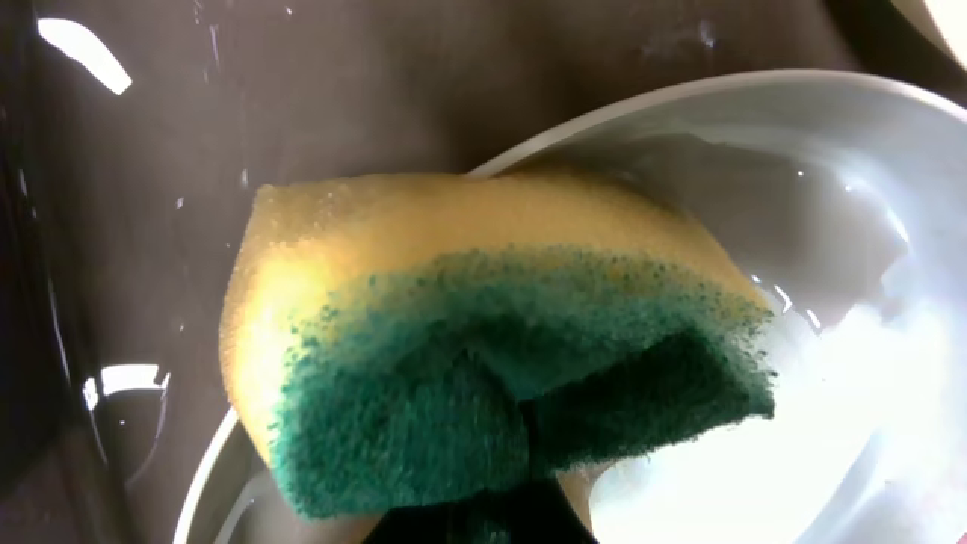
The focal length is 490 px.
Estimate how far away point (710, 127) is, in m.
0.081
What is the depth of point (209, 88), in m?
0.066
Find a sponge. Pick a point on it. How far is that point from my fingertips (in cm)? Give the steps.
Where the fingertips would meet: at (479, 446), depth ≈ 9.5 cm
Sponge: at (499, 363), depth ≈ 6.4 cm
Ahead = object depth - fingertip depth = 6.4 - 9.5 = -3.1 cm
Right of the fingertips ≈ 0.3 cm
Down from the fingertips ≈ -2.2 cm
Total distance = √(ahead² + right² + down²) = √((-3.1)² + 0.3² + (-2.2)²) = 3.8 cm
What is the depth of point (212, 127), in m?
0.068
